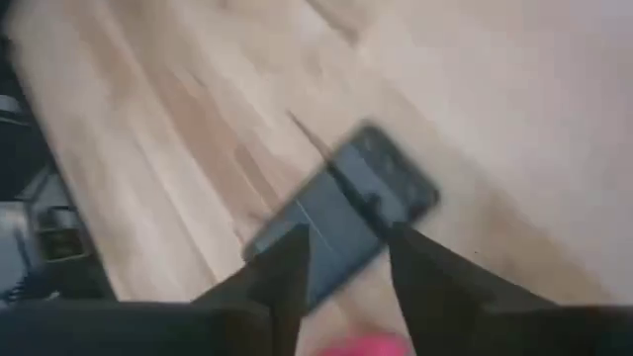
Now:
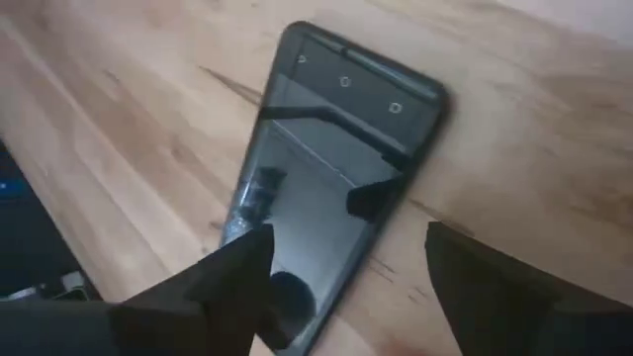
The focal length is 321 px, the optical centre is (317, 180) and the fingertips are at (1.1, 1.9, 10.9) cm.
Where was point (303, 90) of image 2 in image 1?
[366, 166]
